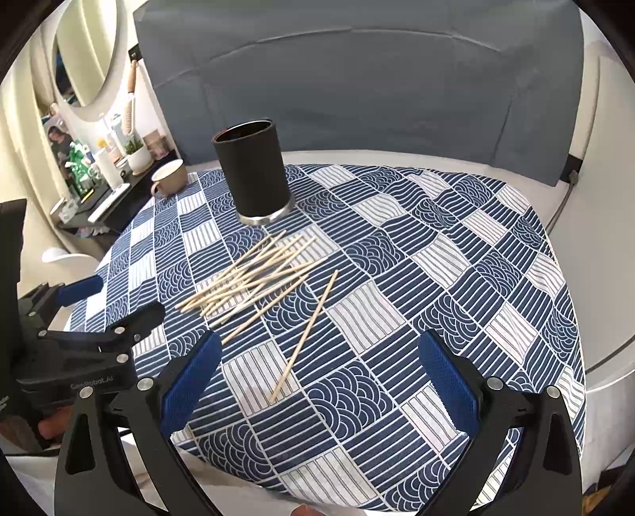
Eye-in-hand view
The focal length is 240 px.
Prompt: What distance separates the spot at x=164, y=148 from the camera?
Response: 0.617m.

Prompt: The spot at x=303, y=471 is how far from the camera?
Response: The depth is 0.184m.

Prompt: Where along the depth axis is the spot at x=330, y=135, counting from the camera?
Response: Roughly 0.545m.

Prompt: Distance, the spot at x=303, y=471 to the spot at x=508, y=255?
Response: Straight line: 0.425m.

Prompt: What is the depth value of the spot at x=293, y=262?
Response: That's 0.363m.

Prompt: distance from camera to the spot at x=290, y=206?
Response: Approximately 0.445m.

Prompt: Does the spot at x=508, y=255 or the spot at x=250, y=441 sit farther from the camera?
Response: It's the spot at x=508, y=255.

Prompt: Distance of the spot at x=164, y=148 relative to the spot at x=250, y=441?
Response: Straight line: 0.818m.

